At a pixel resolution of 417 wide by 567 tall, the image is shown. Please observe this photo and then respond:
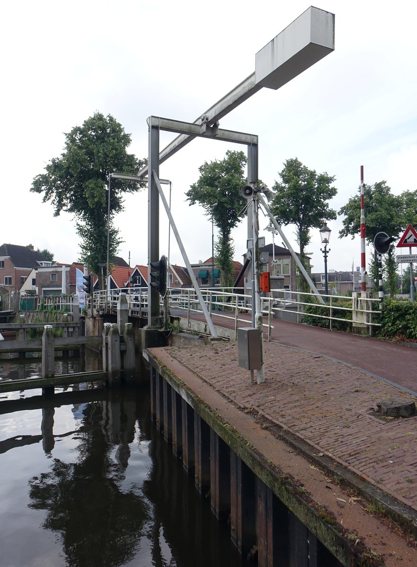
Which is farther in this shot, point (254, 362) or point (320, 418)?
point (254, 362)

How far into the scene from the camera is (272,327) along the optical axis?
32.7 feet

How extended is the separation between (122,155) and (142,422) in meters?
26.5

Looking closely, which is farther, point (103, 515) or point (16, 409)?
point (16, 409)

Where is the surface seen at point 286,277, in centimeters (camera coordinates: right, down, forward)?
(840, -63, 4484)

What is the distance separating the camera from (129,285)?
45219mm

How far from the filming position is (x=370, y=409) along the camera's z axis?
4.96 meters

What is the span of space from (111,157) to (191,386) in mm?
28526

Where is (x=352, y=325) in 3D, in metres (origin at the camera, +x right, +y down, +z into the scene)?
(3.99, 1.16, 11.59)

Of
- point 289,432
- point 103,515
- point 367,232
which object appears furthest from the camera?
point 367,232

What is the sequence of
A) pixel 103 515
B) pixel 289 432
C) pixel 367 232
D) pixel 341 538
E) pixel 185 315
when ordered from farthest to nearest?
1. pixel 367 232
2. pixel 185 315
3. pixel 103 515
4. pixel 289 432
5. pixel 341 538

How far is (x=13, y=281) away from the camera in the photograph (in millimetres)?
61094

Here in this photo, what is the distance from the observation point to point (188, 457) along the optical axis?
23.9 ft

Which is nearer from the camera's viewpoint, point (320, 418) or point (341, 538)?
point (341, 538)

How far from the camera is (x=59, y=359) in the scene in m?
21.6

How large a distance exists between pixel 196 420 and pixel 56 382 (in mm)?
7491

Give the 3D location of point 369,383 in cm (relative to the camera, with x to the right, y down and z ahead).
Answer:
(233, 145, 605)

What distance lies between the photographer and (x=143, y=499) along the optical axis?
21.8 feet

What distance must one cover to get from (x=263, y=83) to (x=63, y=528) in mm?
7120

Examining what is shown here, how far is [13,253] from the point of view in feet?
207

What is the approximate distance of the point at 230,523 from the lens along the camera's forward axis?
560cm

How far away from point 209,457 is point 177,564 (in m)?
1.59

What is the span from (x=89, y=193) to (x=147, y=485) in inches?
1053
